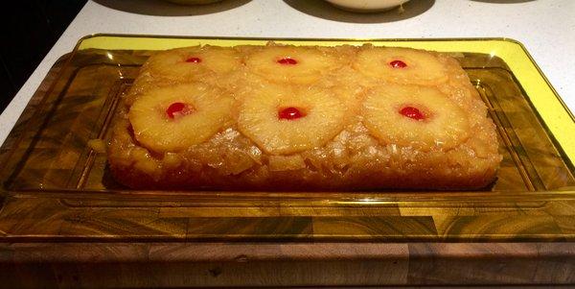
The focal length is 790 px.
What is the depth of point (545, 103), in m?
0.674
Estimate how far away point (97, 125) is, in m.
0.651
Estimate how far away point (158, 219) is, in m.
0.553
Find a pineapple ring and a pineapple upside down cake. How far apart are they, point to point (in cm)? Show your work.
Pineapple ring: pixel (287, 129), depth ≈ 60.1 cm
Pineapple upside down cake: pixel (304, 121), depth ≈ 60.9 cm
Gap in the image plane ≈ 1.4 cm
Depth gap = 60.9 − 60.1 = 0.8 cm
Distance = √(gap in the image plane² + depth gap²) = √(1.4² + 0.8²) = 1.6 cm
